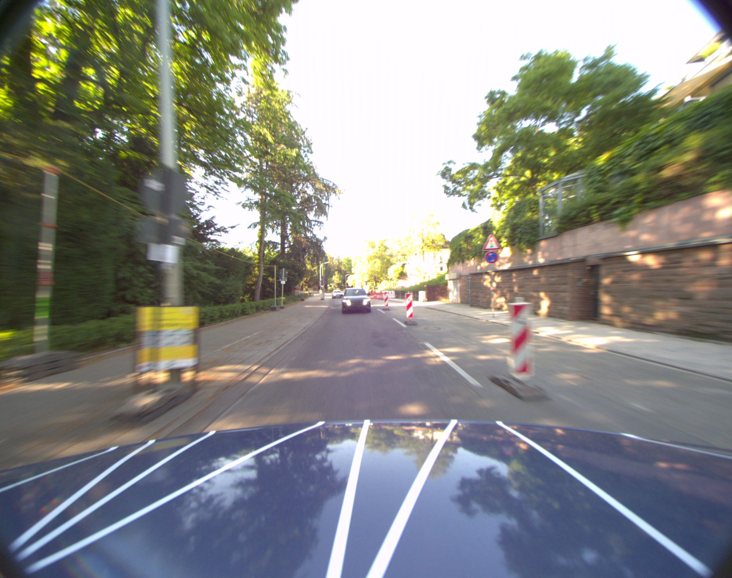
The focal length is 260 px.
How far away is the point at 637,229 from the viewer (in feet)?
26.0

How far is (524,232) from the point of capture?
12813 millimetres

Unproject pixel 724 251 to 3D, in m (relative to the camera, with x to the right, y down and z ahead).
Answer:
(7.84, -0.89, 5.64)

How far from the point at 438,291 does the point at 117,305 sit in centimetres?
2330

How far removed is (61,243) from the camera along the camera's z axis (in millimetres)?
5551

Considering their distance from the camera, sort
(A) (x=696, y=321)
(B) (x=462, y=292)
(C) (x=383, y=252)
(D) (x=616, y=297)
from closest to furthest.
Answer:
(A) (x=696, y=321) < (D) (x=616, y=297) < (B) (x=462, y=292) < (C) (x=383, y=252)

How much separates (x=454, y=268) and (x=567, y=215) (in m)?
13.1

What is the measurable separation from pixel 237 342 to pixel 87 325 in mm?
3369

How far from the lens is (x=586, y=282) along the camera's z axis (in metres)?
9.78

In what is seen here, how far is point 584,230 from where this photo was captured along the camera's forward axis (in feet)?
32.3

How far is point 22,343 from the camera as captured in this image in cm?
434

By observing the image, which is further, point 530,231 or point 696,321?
point 530,231

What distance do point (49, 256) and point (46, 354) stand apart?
2014 mm

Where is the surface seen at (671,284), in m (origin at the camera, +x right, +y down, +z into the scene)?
(7.82, -0.18, 6.60)

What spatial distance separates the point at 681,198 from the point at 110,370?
1437 cm

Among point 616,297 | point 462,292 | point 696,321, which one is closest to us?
point 696,321

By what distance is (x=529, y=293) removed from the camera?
12.0 m

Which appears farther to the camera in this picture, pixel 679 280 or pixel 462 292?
pixel 462 292

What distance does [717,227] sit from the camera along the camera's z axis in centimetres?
620

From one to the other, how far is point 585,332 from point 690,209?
4.06 meters

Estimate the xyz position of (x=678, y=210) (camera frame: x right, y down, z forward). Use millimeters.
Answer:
(8381, -2199, 6917)

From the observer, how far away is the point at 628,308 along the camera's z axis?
765 centimetres

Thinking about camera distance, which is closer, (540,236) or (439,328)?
(439,328)
